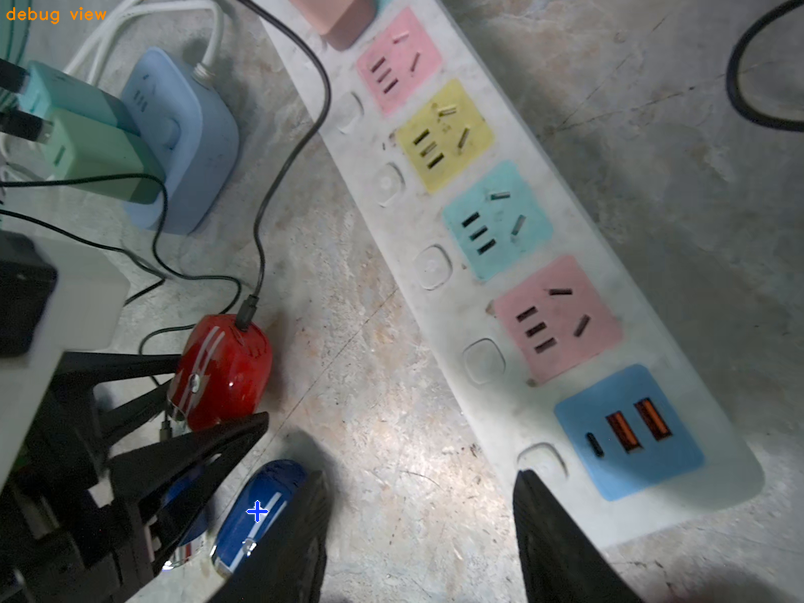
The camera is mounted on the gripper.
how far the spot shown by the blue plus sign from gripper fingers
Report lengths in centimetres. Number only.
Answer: 14.4
